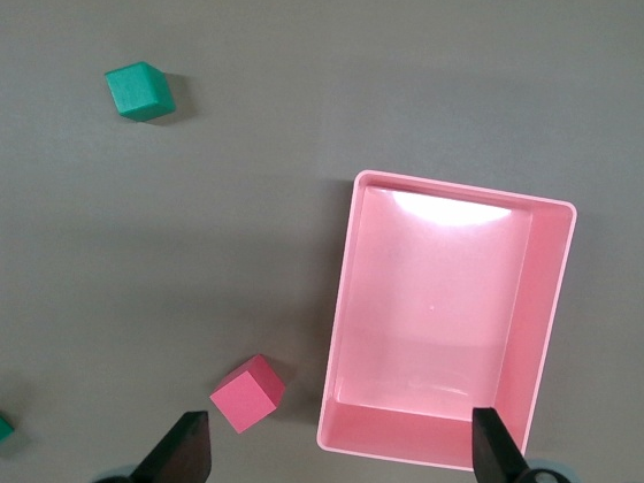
Q: In terms of the image's left and right, which way does the pink tray seen at (x=453, y=267) go to reach the green cube seen at (x=139, y=86)?
A: left
Q: Is the green cube seen at (x=139, y=86) wider than a width of 4 centimetres?
A: yes
Q: As seen in the frame, should the green cube seen at (x=139, y=86) be carried up or down to reach the pink tray seen at (x=453, y=267)?
A: down
